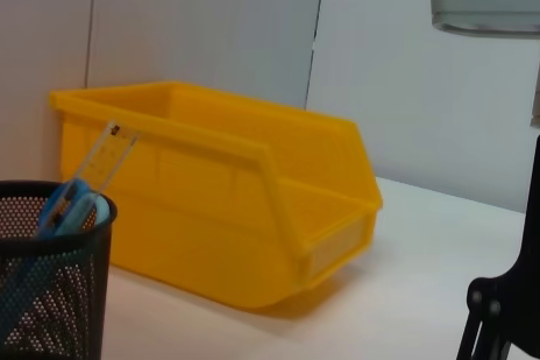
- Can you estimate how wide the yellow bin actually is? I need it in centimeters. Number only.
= 23.9
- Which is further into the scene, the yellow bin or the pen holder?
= yellow bin
